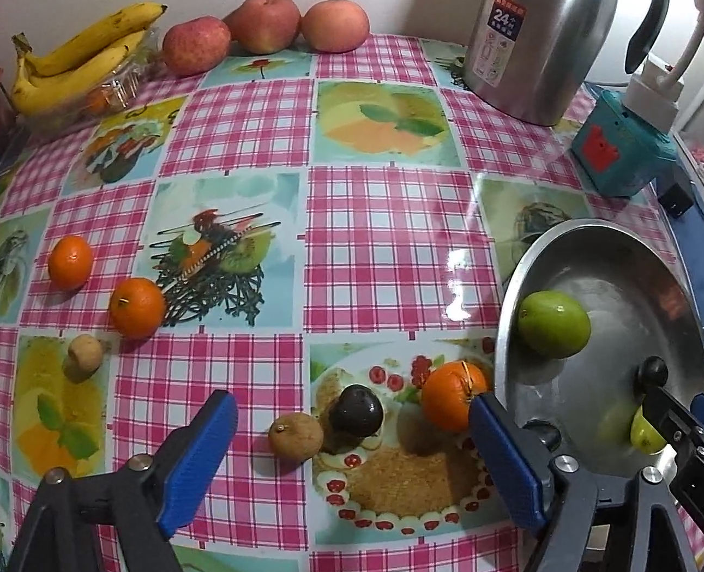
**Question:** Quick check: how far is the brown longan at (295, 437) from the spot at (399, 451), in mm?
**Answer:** 59 mm.

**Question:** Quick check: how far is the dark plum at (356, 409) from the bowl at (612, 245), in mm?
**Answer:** 222 mm.

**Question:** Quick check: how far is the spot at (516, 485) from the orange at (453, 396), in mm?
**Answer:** 81 mm.

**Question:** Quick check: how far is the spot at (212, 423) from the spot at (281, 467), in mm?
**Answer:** 91 mm.

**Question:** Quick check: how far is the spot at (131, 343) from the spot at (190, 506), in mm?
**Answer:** 154 mm.

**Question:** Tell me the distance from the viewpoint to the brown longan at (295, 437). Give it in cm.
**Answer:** 14.4 cm.

